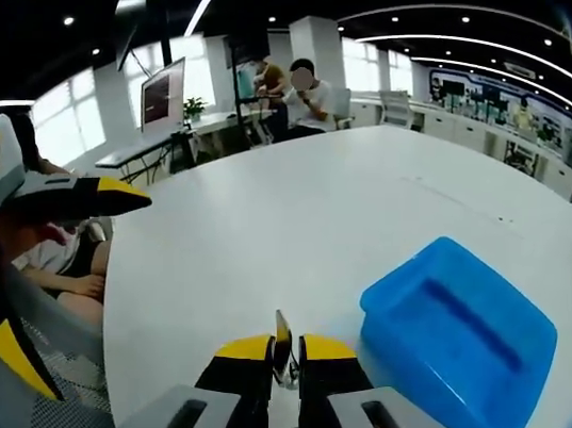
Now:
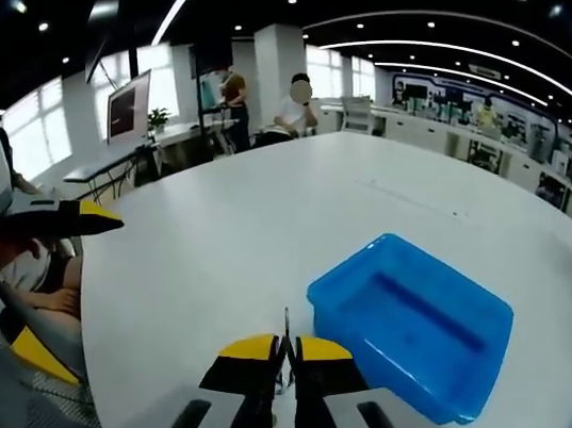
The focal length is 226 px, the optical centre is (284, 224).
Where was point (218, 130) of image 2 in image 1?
[256, 120]
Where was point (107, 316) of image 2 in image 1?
[131, 308]
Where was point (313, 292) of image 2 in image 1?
[366, 299]
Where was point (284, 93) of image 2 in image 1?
[321, 85]
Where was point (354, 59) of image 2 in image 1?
[390, 52]
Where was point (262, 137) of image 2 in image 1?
[297, 130]
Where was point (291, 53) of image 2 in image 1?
[327, 46]
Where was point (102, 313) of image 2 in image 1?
[126, 305]
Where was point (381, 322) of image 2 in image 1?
[429, 333]
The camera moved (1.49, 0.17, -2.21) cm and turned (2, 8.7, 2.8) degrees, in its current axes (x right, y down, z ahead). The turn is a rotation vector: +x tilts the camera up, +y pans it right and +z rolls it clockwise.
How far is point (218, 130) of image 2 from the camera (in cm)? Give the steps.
In image 1: (256, 120)
Lens distortion: too large to triangulate
Depth ≈ 193.0 cm
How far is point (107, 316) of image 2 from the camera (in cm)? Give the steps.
In image 1: (131, 308)
Lens distortion: too large to triangulate
Depth ≈ 19.8 cm
